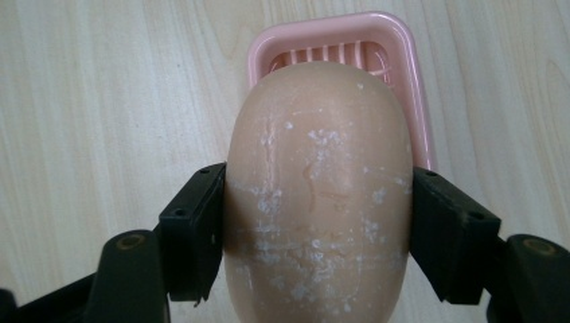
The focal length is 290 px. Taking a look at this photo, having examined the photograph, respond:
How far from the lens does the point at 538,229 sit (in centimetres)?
16.5

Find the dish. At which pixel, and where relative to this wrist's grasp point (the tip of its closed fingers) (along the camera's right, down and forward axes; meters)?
(403,81), offset (0.049, -0.045, 0.030)

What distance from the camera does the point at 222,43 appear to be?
0.18m

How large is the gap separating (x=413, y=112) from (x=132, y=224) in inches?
6.79

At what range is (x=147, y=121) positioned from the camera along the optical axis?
0.18m

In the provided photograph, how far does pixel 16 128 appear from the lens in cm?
18.6

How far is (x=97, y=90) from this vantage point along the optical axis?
184mm

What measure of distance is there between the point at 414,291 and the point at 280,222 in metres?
0.14

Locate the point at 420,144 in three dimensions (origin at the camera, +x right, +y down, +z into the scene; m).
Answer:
(0.065, -0.008, 0.140)

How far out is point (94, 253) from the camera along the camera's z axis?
0.591ft

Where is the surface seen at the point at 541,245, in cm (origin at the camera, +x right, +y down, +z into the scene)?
(5.6, 1.8, 6.3)

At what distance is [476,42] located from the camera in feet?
0.56

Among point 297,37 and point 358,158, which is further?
point 297,37

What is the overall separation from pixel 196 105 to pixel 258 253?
127 mm

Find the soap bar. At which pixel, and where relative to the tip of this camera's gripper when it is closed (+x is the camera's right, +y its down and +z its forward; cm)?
(319, 195), offset (0.0, 0.2, -3.9)

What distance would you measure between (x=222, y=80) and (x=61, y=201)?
12.7cm

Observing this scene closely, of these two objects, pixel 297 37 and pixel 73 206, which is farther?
pixel 73 206

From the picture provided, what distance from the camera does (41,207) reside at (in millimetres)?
183

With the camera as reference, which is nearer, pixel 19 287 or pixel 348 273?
pixel 348 273
